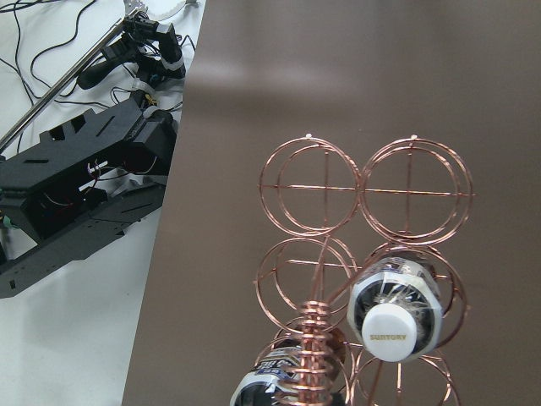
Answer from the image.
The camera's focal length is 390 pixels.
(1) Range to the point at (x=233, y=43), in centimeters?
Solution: The point at (x=233, y=43) is at a depth of 63 cm.
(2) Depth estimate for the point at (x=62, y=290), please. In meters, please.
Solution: The point at (x=62, y=290) sits 0.77 m from the camera.
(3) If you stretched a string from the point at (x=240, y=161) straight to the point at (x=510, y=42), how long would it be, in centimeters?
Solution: The 3D distance between the point at (x=240, y=161) and the point at (x=510, y=42) comes to 42 cm.
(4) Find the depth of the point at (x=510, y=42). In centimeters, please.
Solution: The camera is separated from the point at (x=510, y=42) by 54 cm.
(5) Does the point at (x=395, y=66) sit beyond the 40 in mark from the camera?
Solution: no
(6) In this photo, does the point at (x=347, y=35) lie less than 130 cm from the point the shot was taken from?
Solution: yes
